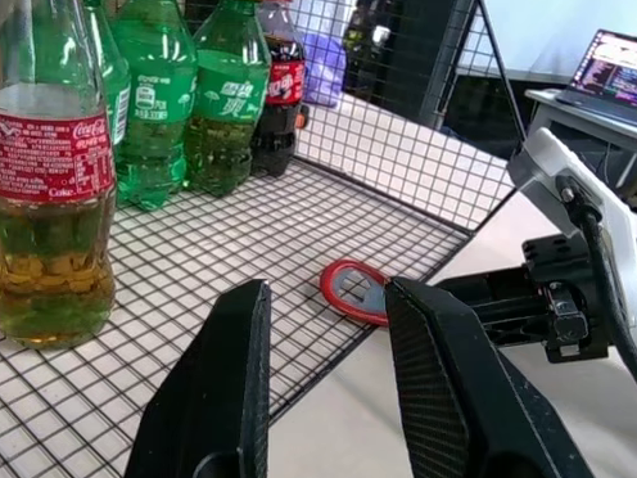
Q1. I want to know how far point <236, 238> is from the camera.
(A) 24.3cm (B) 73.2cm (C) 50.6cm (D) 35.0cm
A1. D

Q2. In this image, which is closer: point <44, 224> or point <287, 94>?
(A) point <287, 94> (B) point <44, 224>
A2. B

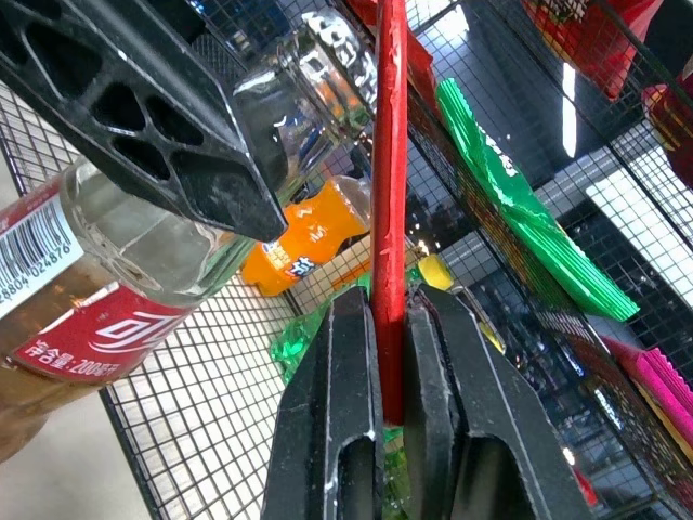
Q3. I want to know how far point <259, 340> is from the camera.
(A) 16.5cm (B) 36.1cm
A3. B

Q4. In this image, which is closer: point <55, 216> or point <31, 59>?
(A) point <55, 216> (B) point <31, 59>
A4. B

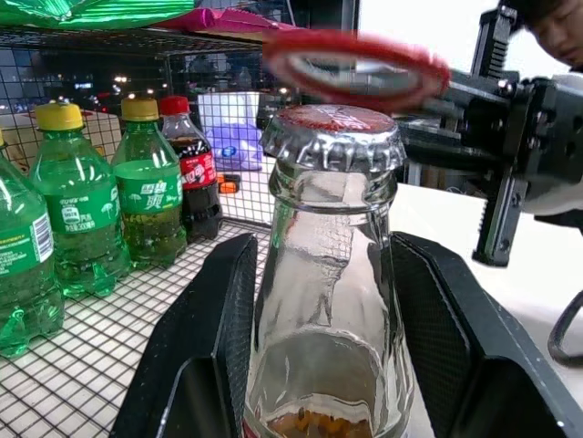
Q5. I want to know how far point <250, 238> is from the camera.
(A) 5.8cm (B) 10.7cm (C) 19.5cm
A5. B

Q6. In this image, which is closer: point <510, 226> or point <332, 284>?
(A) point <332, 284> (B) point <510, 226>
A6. A

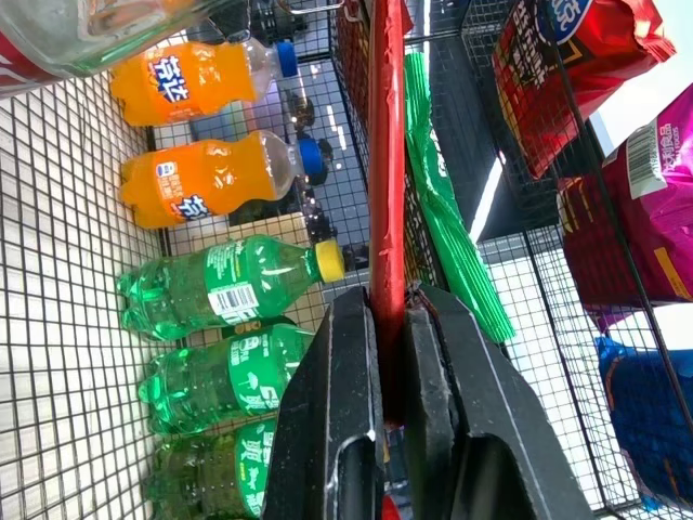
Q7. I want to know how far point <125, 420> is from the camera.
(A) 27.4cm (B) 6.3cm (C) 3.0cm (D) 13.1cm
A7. A

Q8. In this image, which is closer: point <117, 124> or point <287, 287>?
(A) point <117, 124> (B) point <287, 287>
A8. B

